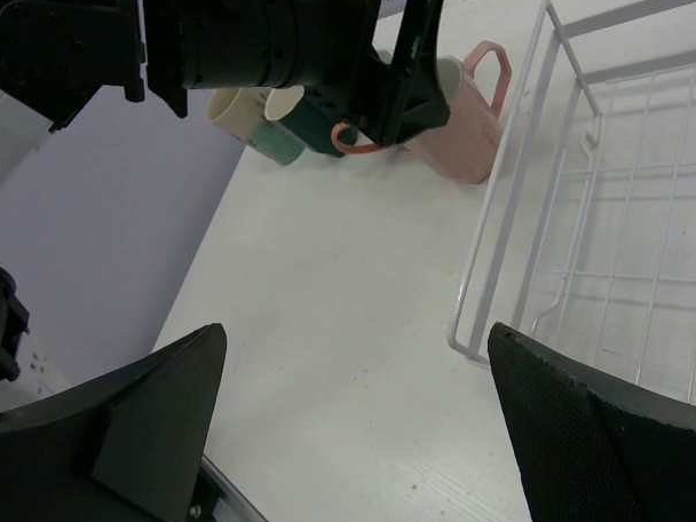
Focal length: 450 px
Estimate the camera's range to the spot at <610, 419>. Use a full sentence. The distance from the camera to the spot at <610, 419> is 7.3cm.
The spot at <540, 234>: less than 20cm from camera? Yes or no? no
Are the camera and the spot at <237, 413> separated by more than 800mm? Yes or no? no
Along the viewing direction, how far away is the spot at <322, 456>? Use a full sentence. The z-distance from the camera to the spot at <322, 456> is 46.0cm.
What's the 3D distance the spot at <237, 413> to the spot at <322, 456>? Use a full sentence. The distance separating the spot at <237, 413> and the spot at <322, 456> is roughly 16.5cm.
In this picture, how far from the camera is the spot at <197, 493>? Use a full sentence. The depth of the spot at <197, 493> is 54.8cm.
